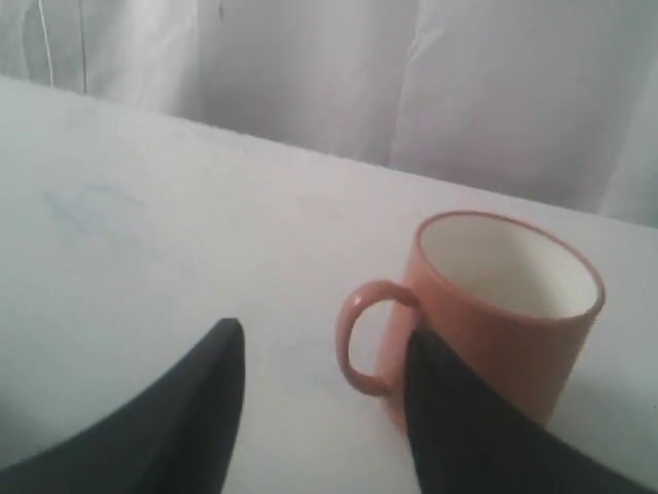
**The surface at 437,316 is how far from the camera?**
around 21.1 centimetres

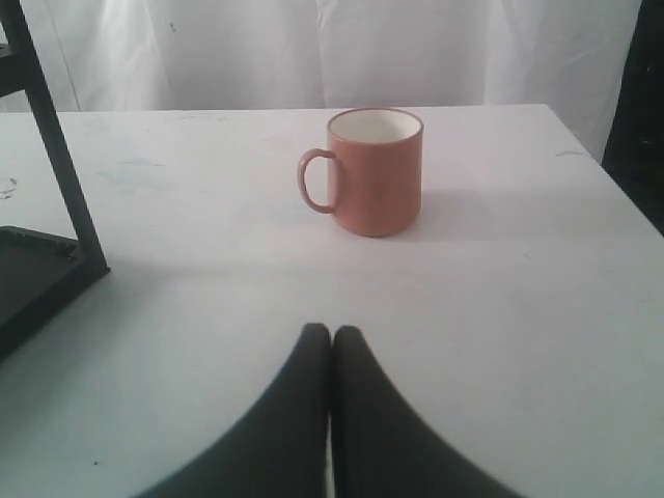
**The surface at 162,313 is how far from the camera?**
around 38.1 centimetres

